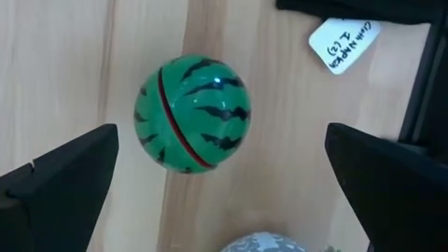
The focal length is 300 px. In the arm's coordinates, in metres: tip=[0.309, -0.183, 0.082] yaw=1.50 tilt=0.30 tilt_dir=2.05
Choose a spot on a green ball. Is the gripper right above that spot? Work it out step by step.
Green ball: at (191, 104)
Where the gripper would land: (204, 118)
Offset right in the picture: about -0.004 m
Offset up in the picture: about 0.007 m
Picture right, in the arm's axes = (cos(yaw), sin(yaw)) = (cos(1.50), sin(1.50)) = (0.071, 0.997)
Picture up, in the arm's axes = (-sin(yaw), cos(yaw)) = (-0.997, 0.071)
Move = offset right * picture right + offset up * picture up = -0.004 * (0.071, 0.997) + 0.007 * (-0.997, 0.071) = (-0.007, -0.003) m
Goal = tip + move = (0.309, -0.183) + (-0.007, -0.003) = (0.302, -0.186) m
Distance to move = sqrt((-0.007)^2 + (-0.003)^2) = 0.008 m
Lined up (within 0.02 m)? 0.008 < 0.02, so yes
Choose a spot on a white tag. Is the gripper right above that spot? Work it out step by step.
White tag: at (343, 36)
Where the gripper would land: (204, 118)
Offset right in the picture: about 0.111 m
Offset up in the picture: about 0.034 m
Picture right, in the arm's axes = (cos(yaw), sin(yaw)) = (cos(1.50), sin(1.50)) = (0.071, 0.997)
Picture up, in the arm's axes = (-sin(yaw), cos(yaw)) = (-0.997, 0.071)
Move = offset right * picture right + offset up * picture up = 0.111 * (0.071, 0.997) + 0.034 * (-0.997, 0.071) = (-0.026, 0.113) m
Goal = tip + move = (0.309, -0.183) + (-0.026, 0.113) = (0.283, -0.070) m
Distance to move = sqrt((-0.026)^2 + 0.113^2) = 0.116 m
Lined up (within 0.02 m)? 0.116 >= 0.02, so no
